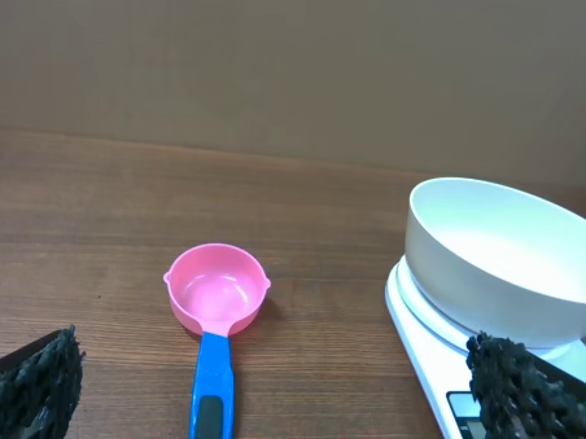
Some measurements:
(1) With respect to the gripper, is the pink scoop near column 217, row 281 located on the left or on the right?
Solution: Left
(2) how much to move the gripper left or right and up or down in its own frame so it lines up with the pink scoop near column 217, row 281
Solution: Left 6.0 centimetres and down 14.3 centimetres
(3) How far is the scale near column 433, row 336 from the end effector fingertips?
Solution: Roughly 25.1 centimetres
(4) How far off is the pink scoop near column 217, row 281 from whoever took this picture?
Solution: Roughly 36.0 centimetres
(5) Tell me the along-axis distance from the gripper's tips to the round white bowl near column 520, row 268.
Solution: Roughly 24.5 centimetres
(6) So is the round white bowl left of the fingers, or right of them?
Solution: Right
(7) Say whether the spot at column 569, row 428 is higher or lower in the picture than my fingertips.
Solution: Lower
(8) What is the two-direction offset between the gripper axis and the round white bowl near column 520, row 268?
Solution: Right 21.1 centimetres and down 14.5 centimetres
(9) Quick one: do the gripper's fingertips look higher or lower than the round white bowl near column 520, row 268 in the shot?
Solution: Lower
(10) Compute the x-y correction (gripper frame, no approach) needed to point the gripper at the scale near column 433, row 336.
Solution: Right 10.9 centimetres and down 15.2 centimetres
